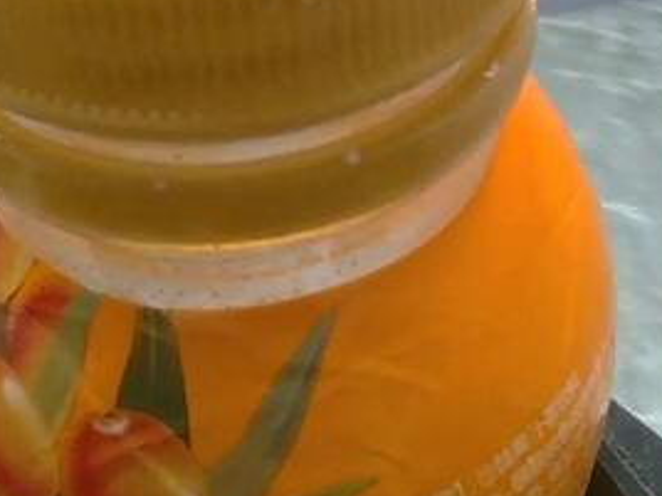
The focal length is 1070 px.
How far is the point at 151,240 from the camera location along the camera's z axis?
2.54 inches

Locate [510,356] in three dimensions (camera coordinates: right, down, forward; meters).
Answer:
(0.014, 0.008, 0.081)

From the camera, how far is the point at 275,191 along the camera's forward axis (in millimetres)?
61

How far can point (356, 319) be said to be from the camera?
0.239 ft

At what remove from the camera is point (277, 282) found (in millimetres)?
68

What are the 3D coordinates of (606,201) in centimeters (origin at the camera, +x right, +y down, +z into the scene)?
(17.0, -2.9, 65.9)

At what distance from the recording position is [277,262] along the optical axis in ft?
0.22

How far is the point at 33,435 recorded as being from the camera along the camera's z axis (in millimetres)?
80

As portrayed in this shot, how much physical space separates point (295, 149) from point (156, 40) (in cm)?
1.0

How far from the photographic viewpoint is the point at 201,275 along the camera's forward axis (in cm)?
6.7

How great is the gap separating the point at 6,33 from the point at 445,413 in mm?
41

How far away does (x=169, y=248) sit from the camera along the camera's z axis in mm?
65

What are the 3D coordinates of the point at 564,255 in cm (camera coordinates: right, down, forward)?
(1.9, 0.1, 8.6)

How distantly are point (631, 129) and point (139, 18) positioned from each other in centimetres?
67.2

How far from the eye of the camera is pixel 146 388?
0.07 m
